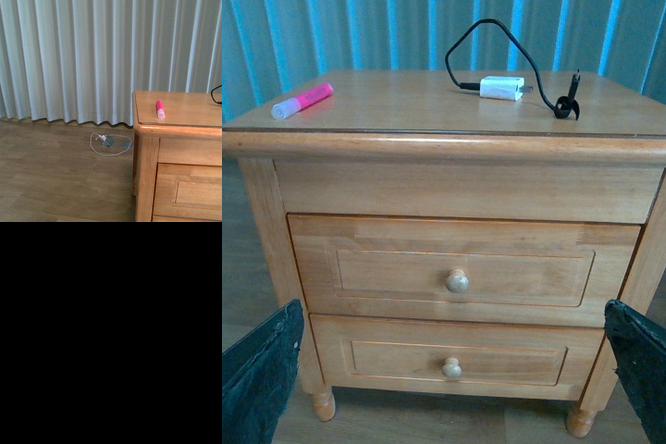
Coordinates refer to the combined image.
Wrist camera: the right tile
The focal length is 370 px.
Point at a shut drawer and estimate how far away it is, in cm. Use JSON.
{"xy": [459, 272], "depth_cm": 40.5}
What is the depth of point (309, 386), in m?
0.548
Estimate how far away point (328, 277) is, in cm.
43.0
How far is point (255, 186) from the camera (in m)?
0.372
